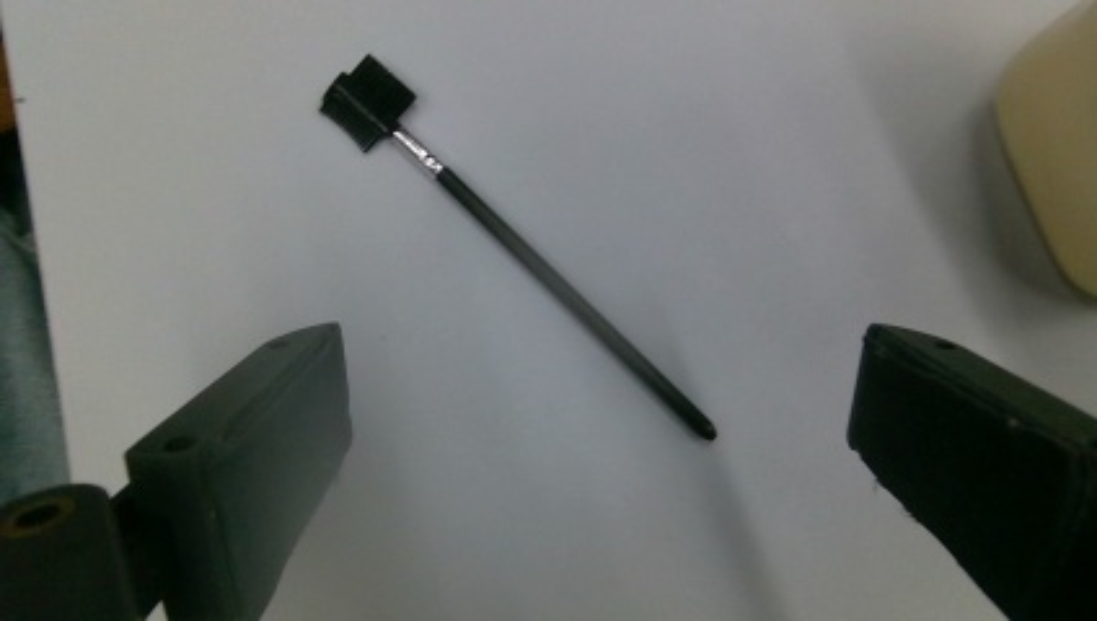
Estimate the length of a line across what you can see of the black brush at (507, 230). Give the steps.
Real size ≈ 14.3 cm
Edge pixels: (339, 76), (672, 383)
Apparent size = √((672 − 339)² + (383 − 76)²) = 453 px
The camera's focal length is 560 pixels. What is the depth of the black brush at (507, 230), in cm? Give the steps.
Distance from the camera = focal length × real size ÷ apparent size = 560 × 14.3 ÷ 453 = 17.7 cm
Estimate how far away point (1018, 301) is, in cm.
16.3
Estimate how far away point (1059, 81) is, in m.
0.145
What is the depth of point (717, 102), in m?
0.177
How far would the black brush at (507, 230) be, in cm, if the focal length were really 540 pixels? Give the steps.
Distance from the camera = focal length × real size ÷ apparent size = 540 × 14.3 ÷ 453 = 17.0 cm
